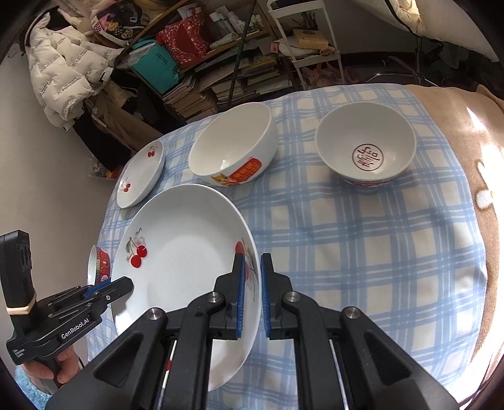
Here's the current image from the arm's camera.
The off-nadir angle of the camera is 36 degrees.
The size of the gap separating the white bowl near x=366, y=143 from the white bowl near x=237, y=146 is 0.05 metres.
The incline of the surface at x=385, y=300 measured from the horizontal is 0 degrees.
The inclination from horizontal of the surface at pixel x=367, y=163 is 9 degrees.
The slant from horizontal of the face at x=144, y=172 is 4 degrees.
